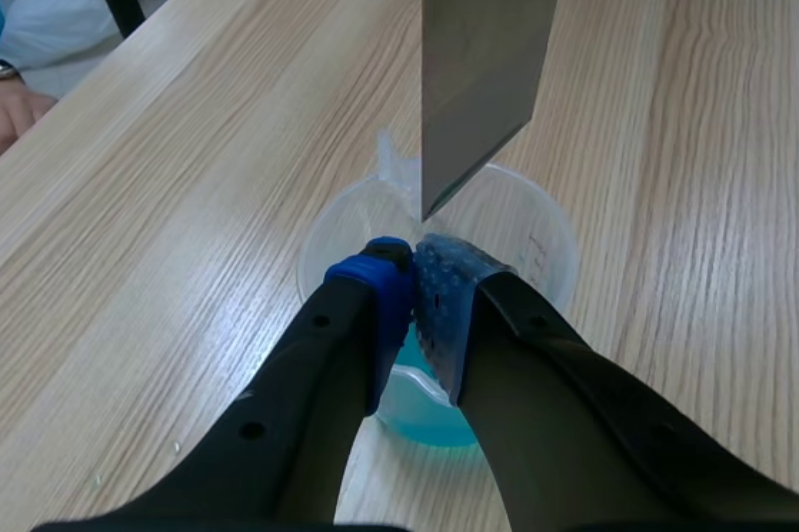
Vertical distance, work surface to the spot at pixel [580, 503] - 17 cm
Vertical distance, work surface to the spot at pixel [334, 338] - 17 cm
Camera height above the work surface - 24 cm
